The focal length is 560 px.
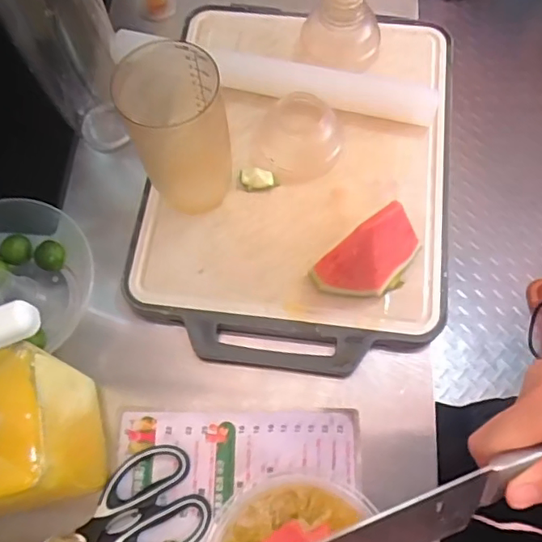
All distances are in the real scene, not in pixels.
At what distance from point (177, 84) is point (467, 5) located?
5.094 feet

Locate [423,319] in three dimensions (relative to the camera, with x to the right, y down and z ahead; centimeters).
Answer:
(13.9, 4.5, 51.2)

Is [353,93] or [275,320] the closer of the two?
[275,320]

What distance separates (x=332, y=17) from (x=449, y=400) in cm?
93.2

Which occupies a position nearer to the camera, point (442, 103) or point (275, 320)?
point (275, 320)

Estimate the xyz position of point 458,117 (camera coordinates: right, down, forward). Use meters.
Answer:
(0.526, -0.430, 1.574)

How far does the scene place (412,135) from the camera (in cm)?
58.5

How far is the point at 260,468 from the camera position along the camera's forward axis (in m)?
0.489

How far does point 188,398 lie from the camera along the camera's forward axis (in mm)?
515

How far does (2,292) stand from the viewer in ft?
1.640

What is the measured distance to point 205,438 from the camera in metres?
0.499

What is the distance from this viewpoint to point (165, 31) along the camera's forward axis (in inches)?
27.67

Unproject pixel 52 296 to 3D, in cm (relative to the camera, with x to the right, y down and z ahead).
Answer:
(-21.5, 2.5, 55.2)

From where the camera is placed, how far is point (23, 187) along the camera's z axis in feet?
2.504

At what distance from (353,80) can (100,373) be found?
39.0 cm

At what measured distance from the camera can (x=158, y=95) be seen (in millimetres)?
494

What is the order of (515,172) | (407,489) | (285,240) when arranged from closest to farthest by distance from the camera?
(407,489)
(285,240)
(515,172)

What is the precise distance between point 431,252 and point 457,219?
3.170ft

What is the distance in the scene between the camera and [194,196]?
0.530 metres

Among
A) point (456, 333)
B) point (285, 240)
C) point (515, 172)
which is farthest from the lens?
point (515, 172)

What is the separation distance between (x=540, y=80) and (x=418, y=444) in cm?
149.1

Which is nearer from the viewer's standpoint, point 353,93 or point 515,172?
point 353,93

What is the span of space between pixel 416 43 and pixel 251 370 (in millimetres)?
408
